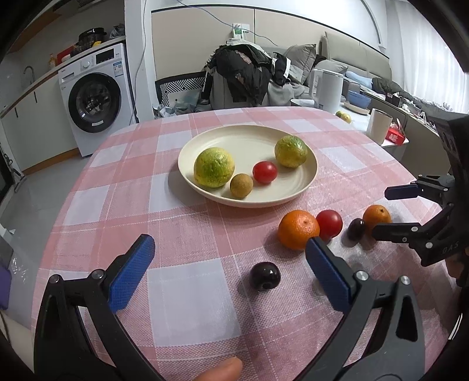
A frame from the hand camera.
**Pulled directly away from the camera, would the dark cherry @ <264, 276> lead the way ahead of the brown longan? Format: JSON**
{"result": "no"}

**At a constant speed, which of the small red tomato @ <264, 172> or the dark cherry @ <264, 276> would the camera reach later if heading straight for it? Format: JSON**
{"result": "the small red tomato"}

